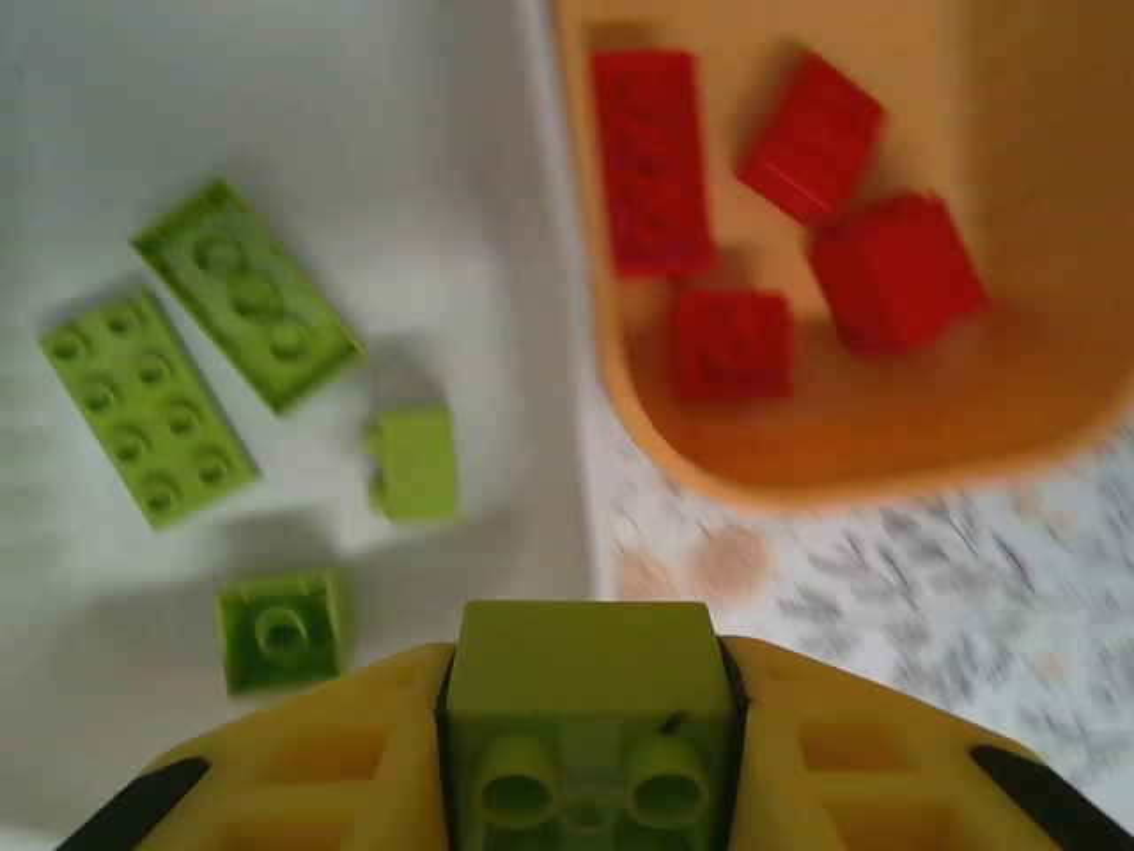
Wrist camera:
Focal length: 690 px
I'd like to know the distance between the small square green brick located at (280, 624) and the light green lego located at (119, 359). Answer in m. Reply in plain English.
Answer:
Straight-line distance, the small square green brick located at (280, 624) to the light green lego located at (119, 359): 0.088 m.
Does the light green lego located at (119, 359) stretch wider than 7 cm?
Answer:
no
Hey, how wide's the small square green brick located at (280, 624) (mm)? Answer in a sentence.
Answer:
Width-wise, the small square green brick located at (280, 624) comes in at 34 mm.
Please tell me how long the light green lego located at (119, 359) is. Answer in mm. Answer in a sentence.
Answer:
Measured along its longest side, the light green lego located at (119, 359) is about 63 mm.
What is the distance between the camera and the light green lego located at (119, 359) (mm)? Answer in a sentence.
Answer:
The range from the camera to the light green lego located at (119, 359) is 194 mm.
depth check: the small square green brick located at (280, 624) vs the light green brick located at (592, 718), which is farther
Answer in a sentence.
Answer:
Of the two, the small square green brick located at (280, 624) and the light green brick located at (592, 718), the farther is the small square green brick.
